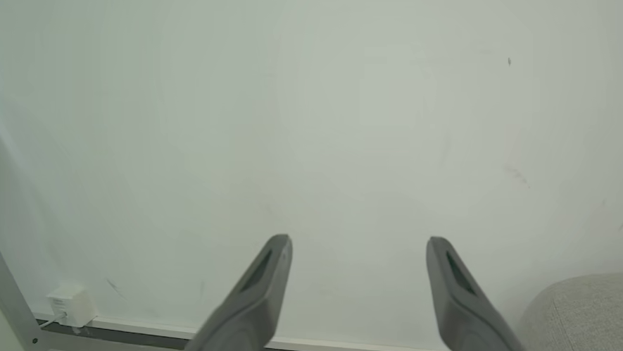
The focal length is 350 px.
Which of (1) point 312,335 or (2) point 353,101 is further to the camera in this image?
(1) point 312,335

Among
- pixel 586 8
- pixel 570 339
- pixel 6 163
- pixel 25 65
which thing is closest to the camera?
pixel 570 339

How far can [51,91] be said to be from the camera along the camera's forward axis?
772 mm

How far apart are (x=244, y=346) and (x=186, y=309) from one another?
85.3 cm

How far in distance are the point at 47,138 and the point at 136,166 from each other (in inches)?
9.09

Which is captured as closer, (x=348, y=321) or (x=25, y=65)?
(x=348, y=321)

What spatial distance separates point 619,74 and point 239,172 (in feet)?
2.00

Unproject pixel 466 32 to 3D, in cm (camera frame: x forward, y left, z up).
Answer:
(47.5, -21.1, 19.8)

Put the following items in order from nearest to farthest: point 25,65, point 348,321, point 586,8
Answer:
point 586,8, point 348,321, point 25,65

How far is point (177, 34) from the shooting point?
0.63m

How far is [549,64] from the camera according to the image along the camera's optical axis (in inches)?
17.52

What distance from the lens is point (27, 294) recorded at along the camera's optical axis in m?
1.04

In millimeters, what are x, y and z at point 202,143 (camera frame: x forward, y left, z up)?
(679, 200, 56)

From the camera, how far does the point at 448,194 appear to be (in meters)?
0.54

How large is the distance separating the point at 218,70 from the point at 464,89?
39.9 centimetres

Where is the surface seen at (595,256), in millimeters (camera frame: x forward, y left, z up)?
(478, -454, -126)

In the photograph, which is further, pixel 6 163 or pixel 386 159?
pixel 6 163

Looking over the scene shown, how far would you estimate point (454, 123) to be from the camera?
0.51 meters

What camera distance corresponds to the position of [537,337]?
34.4cm

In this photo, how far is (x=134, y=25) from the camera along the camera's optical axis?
66.0 centimetres

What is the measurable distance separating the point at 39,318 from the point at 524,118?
4.270 ft

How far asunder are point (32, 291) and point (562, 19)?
1367mm

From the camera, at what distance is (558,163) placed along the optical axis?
46.8cm
